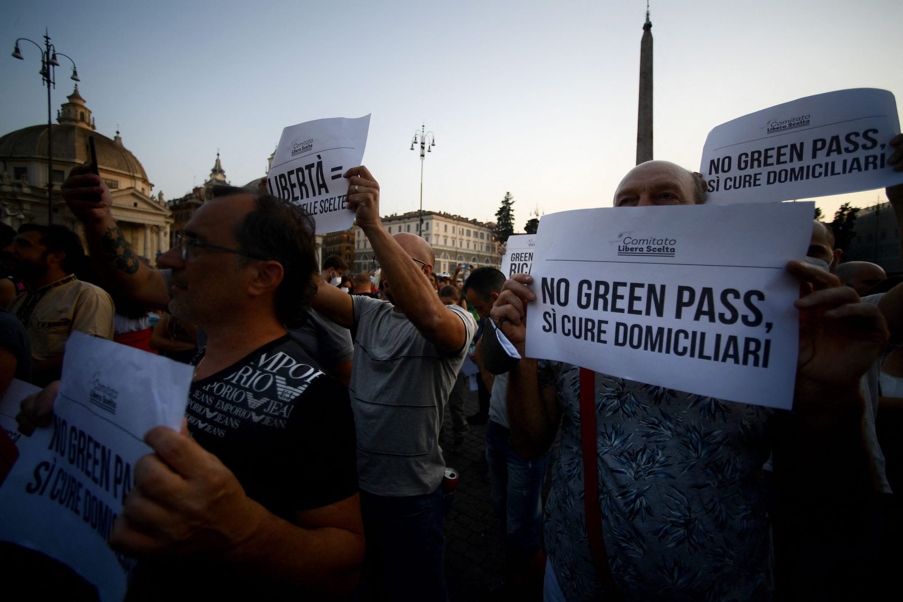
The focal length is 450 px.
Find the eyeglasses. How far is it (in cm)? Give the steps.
Position in the image: (210, 246)
Edges: (176, 242), (265, 260)
Span in the image = √((265 − 176)² + (260 − 242)²) = 91 px
Physical span ≈ 16.3 cm
Depth = focal length × physical span ÷ span in the image = 450 × 16.3 ÷ 91 = 80.6 cm
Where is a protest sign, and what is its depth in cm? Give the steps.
Position in the image: (675, 297)
Edges: (534, 283), (796, 311)
Span in the image = √((796 − 534)² + (311 − 283)²) = 263 px
Physical span ≈ 37.1 cm
Depth = focal length × physical span ÷ span in the image = 450 × 37.1 ÷ 263 = 63.5 cm
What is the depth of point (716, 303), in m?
0.607
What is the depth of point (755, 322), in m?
0.588
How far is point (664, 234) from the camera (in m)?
0.641
